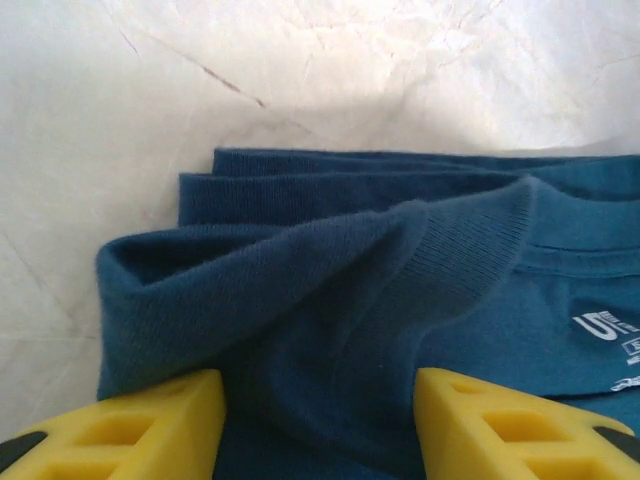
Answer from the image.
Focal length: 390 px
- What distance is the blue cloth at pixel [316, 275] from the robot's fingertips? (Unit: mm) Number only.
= 32
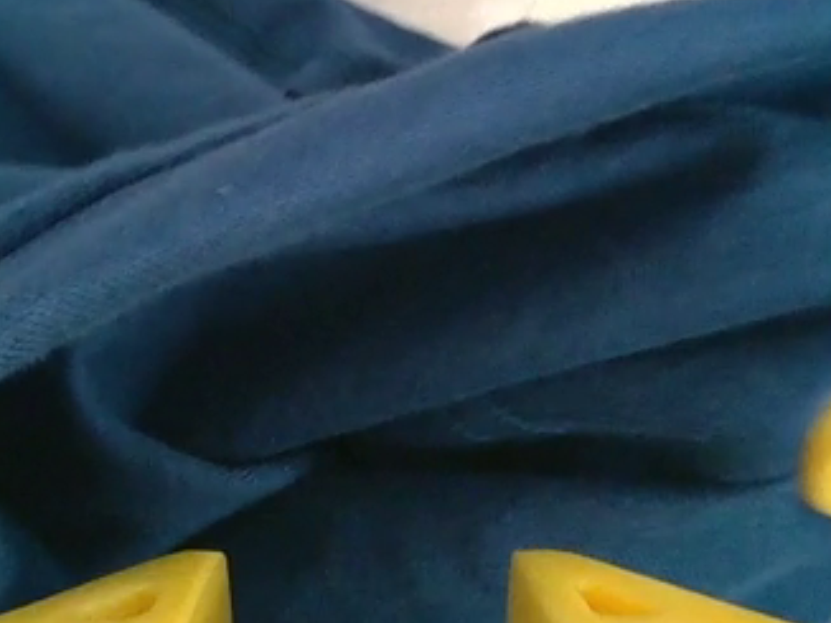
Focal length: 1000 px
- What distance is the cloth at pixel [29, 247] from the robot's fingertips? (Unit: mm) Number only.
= 46
